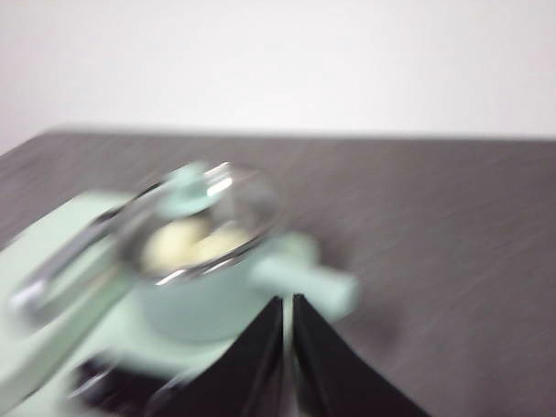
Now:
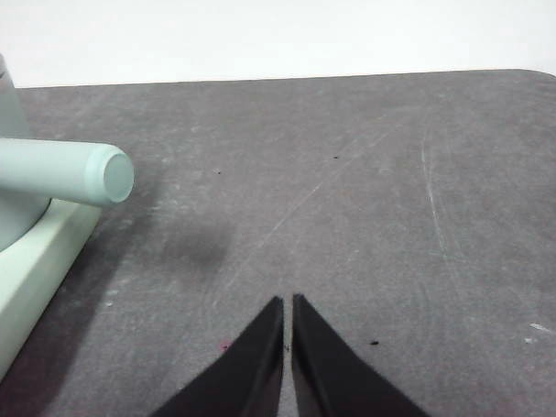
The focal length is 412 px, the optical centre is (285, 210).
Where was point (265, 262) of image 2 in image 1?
[434, 346]
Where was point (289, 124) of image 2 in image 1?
[460, 199]
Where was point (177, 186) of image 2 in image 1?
[361, 257]
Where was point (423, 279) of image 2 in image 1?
out of view
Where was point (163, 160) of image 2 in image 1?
[349, 230]
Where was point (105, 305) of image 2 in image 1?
hidden
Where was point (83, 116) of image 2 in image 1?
[287, 173]
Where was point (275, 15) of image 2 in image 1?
[456, 86]
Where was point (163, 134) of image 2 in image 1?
[349, 199]
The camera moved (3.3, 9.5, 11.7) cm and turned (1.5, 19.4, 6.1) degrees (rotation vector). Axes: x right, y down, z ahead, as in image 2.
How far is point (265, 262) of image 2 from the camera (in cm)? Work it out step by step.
In image 1: (434, 346)
Lens distortion: small
Corrected for the turn = (434, 346) rotated by (-1.5, -19.4, -6.1) degrees = (302, 340)
Parallax in y = 340 - 262 = 78 px
Pixels from centre = 340 - 210 = 130 px
Depth = (focal length · move down - pixels from centre · move ahead) / parallax = (412 · 9.5 - 130 · 11.7) / 78 = (3914 - 1521) / 78 = 2393 / 78 = 30.7 cm
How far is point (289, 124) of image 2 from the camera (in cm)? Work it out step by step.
In image 1: (460, 199)
Lens distortion: small
Corrected for the turn = (460, 199) rotated by (-1.5, -19.4, -6.1) degrees = (310, 200)
Parallax in y = 200 - 124 = 76 px
Pixels from centre = 200 - 210 = -10 px
Depth = (focal length · move down - pixels from centre · move ahead) / parallax = (412 · 9.5 - (-10) · 11.7) / 76 = (3914 - (-117)) / 76 = 4031 / 76 = 53.0 cm
